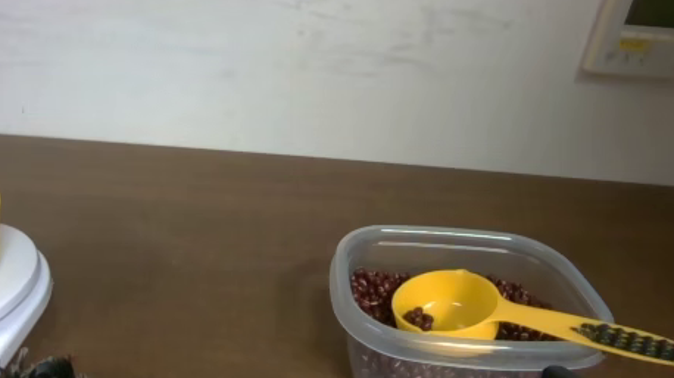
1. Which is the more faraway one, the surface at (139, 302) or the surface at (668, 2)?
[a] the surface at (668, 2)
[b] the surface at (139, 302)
a
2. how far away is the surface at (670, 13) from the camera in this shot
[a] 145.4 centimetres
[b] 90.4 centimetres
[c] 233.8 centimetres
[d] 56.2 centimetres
d
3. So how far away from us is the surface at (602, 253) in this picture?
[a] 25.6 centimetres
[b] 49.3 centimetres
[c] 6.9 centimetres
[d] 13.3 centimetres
b
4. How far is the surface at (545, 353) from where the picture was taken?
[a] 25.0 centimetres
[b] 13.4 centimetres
a
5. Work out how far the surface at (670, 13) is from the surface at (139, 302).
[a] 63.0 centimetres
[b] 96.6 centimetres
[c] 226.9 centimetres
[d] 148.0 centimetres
a
